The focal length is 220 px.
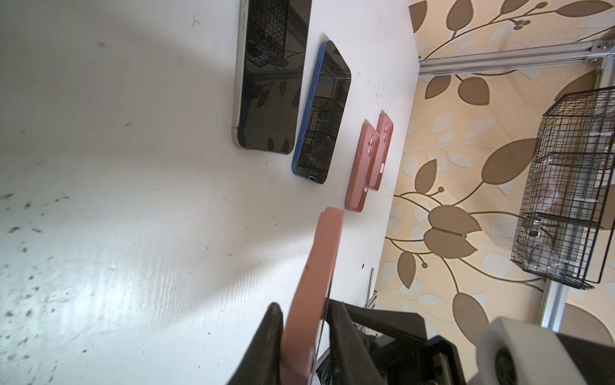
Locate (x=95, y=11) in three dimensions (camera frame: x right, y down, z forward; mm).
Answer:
(-99, -78, 100)

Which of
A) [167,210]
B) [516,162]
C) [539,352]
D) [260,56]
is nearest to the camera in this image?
[539,352]

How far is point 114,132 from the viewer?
112mm

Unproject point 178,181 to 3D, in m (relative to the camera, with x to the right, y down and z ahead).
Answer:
(-0.085, -0.007, 0.141)

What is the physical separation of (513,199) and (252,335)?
73.2 centimetres

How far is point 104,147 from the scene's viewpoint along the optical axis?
0.11m

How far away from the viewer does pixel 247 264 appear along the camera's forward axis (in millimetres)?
209

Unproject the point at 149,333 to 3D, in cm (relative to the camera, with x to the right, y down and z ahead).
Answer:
(-10.6, 8.9, 14.5)

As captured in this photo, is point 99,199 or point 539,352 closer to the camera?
point 539,352

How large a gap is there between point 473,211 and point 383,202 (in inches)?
11.19

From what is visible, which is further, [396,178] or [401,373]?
[396,178]

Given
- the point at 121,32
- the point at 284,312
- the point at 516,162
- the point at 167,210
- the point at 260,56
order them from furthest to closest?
the point at 516,162 → the point at 284,312 → the point at 260,56 → the point at 167,210 → the point at 121,32

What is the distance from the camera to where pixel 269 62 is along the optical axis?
18.0cm

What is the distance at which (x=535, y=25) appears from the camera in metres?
0.49

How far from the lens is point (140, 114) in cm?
12.0

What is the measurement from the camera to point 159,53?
12.3cm

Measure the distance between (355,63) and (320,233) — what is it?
0.991 feet

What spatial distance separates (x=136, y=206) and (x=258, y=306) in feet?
0.53

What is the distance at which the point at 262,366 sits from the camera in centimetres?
6.1

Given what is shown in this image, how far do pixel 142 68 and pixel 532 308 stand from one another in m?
0.88

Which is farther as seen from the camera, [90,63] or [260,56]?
[260,56]

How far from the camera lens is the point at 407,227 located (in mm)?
728

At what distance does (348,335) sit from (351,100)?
0.32 metres
